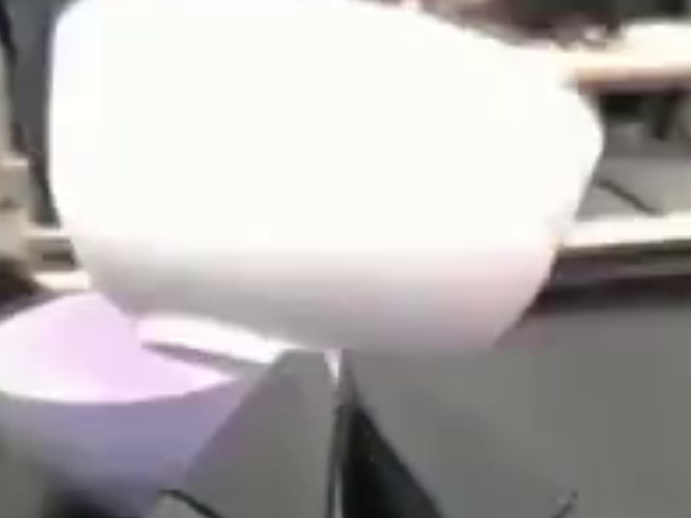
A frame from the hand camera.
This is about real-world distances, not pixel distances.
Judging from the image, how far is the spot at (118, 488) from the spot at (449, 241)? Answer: 28.9 cm or so.
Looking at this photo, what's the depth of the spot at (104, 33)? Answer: It's 24.9 cm away.
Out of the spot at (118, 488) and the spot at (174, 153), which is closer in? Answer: The nearer one is the spot at (174, 153).
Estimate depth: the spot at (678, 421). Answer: Looks like 55.5 cm.
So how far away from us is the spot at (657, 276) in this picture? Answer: It's roughly 74.1 cm from the lens.
